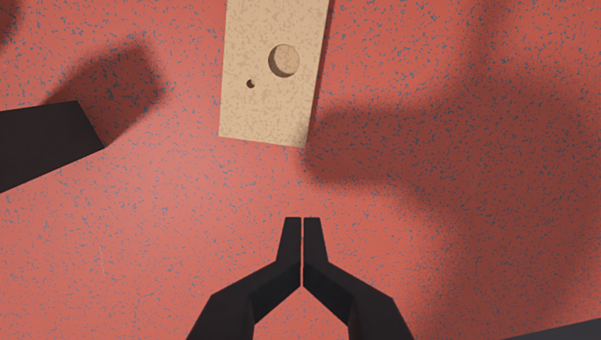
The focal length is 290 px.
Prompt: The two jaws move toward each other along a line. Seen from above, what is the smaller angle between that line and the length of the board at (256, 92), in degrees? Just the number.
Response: 82

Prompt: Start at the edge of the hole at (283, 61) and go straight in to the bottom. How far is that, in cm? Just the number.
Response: 0.7

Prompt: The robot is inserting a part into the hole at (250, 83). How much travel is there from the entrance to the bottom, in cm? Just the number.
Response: 0.5

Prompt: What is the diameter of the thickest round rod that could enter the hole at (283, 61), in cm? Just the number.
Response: 1.6

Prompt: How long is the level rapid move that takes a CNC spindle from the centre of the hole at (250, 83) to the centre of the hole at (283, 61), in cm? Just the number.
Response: 2.0

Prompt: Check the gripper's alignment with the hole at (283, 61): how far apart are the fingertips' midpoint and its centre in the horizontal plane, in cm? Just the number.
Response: 6.3

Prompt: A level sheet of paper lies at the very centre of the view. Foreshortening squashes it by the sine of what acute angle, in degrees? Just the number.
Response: 71

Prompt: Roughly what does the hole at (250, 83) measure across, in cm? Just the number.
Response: 0.4

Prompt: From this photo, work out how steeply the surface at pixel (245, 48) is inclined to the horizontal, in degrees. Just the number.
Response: 0

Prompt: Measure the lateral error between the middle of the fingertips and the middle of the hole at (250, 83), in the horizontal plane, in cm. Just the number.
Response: 5.7

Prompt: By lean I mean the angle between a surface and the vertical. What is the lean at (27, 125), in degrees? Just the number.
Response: 0

